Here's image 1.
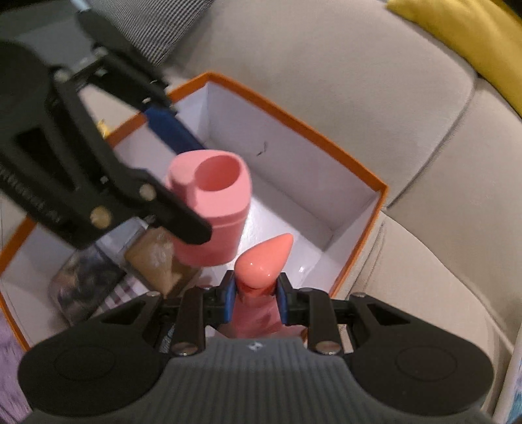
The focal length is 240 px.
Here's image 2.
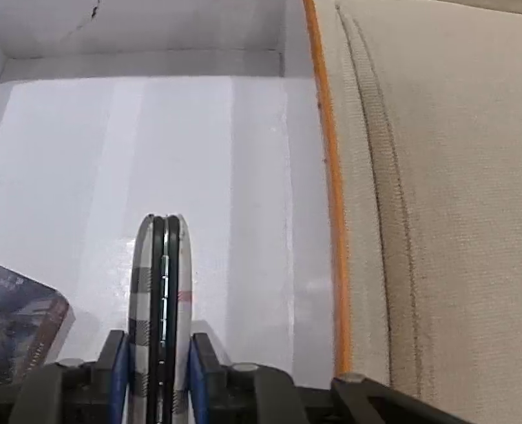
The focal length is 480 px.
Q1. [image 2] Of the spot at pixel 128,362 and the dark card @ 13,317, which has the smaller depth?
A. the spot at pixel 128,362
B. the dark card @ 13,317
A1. A

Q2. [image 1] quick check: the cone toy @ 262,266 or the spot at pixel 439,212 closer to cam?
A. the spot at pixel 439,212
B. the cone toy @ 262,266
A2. B

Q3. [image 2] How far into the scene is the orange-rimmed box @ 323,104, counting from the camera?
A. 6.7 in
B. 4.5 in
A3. A

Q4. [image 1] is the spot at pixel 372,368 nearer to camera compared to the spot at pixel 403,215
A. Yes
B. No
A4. A

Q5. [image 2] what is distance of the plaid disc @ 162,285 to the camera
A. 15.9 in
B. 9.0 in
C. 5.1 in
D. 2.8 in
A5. C

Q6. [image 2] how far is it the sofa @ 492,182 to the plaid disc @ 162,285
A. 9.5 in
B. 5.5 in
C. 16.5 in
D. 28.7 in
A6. A

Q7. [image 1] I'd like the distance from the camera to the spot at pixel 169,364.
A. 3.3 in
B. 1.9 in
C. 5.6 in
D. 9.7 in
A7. B

